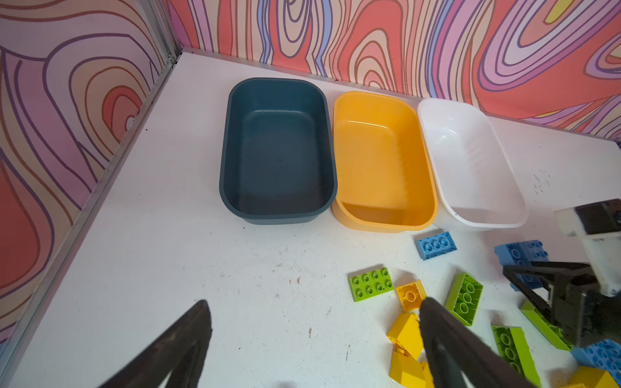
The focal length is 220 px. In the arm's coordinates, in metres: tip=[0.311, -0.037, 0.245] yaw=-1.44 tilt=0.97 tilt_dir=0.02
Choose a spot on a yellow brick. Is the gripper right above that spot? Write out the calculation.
Yellow brick: at (404, 334)
Spot straight below the gripper: (282, 316)
Error right in the picture ≈ 0.159 m
Error up in the picture ≈ -0.022 m
Picture right, in the arm's axes = (cos(yaw), sin(yaw)) = (cos(-1.44), sin(-1.44)) = (0.130, -0.991)
Picture up, in the arm's axes = (-sin(yaw), cos(yaw)) = (0.991, 0.130)
Move = error right × picture right + error up × picture up = 0.159 × (0.130, -0.991) + (-0.022) × (0.991, 0.130) = (-0.001, -0.160) m
New position = tip + move = (0.311, -0.037) + (-0.001, -0.160) = (0.310, -0.197) m
Length of the move = √((-0.001)² + (-0.160)²) = 0.160 m
Lined up (within 0.02 m)? 0.160 ≥ 0.02, so no
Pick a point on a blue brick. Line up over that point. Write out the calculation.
Blue brick: at (436, 245)
Spot straight below the gripper: (282, 316)
Error right in the picture ≈ 0.254 m
Error up in the picture ≈ 0.096 m
Picture right, in the arm's axes = (cos(yaw), sin(yaw)) = (cos(-1.44), sin(-1.44)) = (0.130, -0.991)
Picture up, in the arm's axes = (-sin(yaw), cos(yaw)) = (0.991, 0.130)
Move = error right × picture right + error up × picture up = 0.254 × (0.130, -0.991) + 0.096 × (0.991, 0.130) = (0.128, -0.239) m
New position = tip + move = (0.311, -0.037) + (0.128, -0.239) = (0.439, -0.276) m
Length of the move = √(0.128² + (-0.239)²) = 0.271 m
Lined up to begin with (within 0.02 m)? 0.271 ≥ 0.02, so no
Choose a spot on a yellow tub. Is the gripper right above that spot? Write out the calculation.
Yellow tub: at (386, 199)
Spot straight below the gripper: (282, 316)
Error right in the picture ≈ 0.178 m
Error up in the picture ≈ 0.171 m
Picture right, in the arm's axes = (cos(yaw), sin(yaw)) = (cos(-1.44), sin(-1.44)) = (0.130, -0.991)
Picture up, in the arm's axes = (-sin(yaw), cos(yaw)) = (0.991, 0.130)
Move = error right × picture right + error up × picture up = 0.178 × (0.130, -0.991) + 0.171 × (0.991, 0.130) = (0.193, -0.154) m
New position = tip + move = (0.311, -0.037) + (0.193, -0.154) = (0.504, -0.191) m
Length of the move = √(0.193² + (-0.154)²) = 0.247 m
Lined up (within 0.02 m)? 0.247 ≥ 0.02, so no
